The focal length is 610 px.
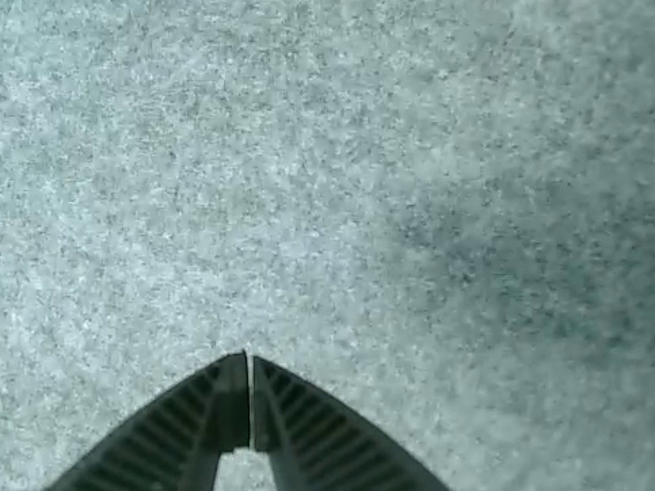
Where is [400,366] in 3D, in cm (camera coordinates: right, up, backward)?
(2.3, -3.8, -19.3)

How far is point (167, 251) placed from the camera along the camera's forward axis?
0.666 feet

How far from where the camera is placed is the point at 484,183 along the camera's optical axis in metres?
0.186

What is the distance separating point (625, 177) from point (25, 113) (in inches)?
7.60

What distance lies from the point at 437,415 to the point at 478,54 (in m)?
0.109

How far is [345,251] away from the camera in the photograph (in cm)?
19.4

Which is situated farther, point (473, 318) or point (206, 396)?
point (473, 318)

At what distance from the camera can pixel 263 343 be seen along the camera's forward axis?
0.199m

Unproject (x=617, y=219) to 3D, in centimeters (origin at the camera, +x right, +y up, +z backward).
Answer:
(8.2, 0.7, -18.1)

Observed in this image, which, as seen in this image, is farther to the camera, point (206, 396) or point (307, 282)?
point (307, 282)

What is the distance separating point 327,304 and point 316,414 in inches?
3.39

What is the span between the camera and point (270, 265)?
198mm

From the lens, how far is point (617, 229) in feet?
0.596

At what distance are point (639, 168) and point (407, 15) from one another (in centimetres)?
7.9

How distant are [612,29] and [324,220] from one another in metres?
0.097

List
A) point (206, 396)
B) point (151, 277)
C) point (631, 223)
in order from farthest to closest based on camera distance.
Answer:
point (151, 277) > point (631, 223) > point (206, 396)

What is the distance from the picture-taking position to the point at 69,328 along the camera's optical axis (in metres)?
0.210

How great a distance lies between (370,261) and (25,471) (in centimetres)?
14.8

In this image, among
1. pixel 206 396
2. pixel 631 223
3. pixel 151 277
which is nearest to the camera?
pixel 206 396

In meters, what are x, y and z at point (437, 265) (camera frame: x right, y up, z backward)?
(0.033, -0.006, -0.190)

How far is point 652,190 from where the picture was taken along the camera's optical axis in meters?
0.180

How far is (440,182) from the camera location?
18.8 centimetres

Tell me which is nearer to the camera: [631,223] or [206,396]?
[206,396]
